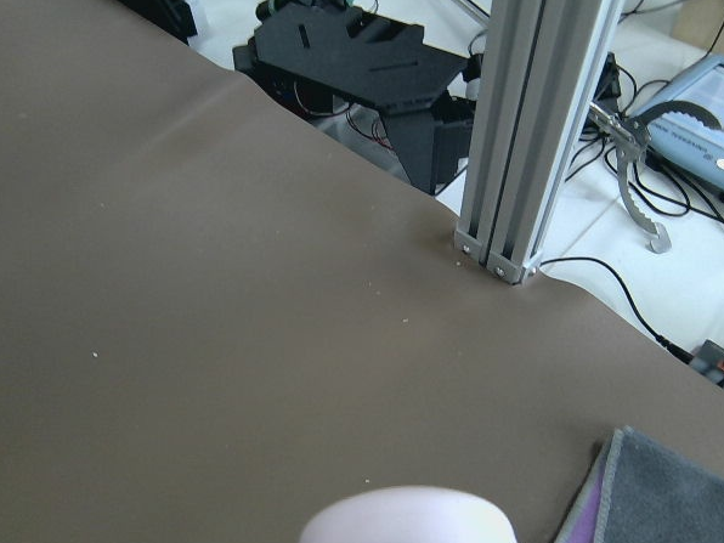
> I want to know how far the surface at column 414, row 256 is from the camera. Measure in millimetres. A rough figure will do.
477
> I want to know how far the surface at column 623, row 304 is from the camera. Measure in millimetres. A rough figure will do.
559
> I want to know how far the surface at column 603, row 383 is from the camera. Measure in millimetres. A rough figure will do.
400
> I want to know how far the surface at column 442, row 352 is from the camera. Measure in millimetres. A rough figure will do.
421
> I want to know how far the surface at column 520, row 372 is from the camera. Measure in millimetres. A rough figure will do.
408
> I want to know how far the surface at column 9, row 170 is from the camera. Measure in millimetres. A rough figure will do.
568
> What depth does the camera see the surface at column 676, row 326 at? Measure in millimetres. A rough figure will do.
543
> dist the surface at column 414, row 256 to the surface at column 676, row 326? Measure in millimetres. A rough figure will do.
276
